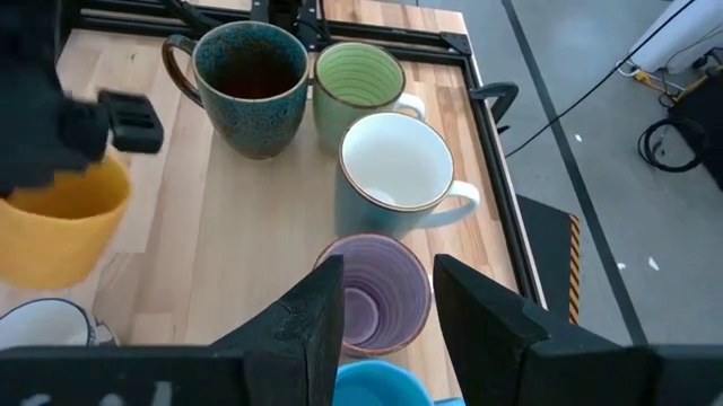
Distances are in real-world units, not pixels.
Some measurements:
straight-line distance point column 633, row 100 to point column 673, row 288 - 129 centimetres.
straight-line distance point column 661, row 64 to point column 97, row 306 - 358 centimetres.
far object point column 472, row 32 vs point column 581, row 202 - Point column 472, row 32.
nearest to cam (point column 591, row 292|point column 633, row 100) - Point column 591, row 292.
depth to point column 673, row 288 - 169 centimetres.
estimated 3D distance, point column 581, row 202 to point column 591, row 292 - 48 centimetres.
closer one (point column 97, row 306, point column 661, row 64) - Point column 97, row 306.
